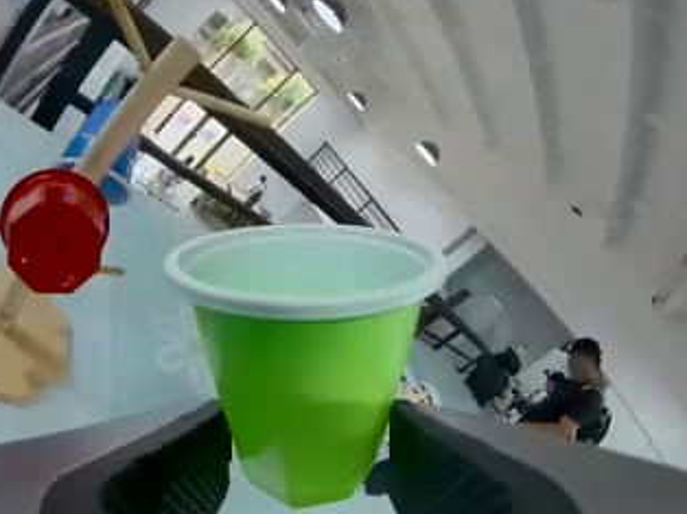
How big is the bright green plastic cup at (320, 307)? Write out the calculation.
Real size: about 7.5 cm
Opposite edges: (289, 226), (375, 451)
Size in the image = sqrt((375 - 289)^2 + (451 - 226)^2) = 241 px
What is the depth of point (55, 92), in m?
0.599
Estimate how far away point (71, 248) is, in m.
0.147
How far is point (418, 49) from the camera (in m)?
4.749
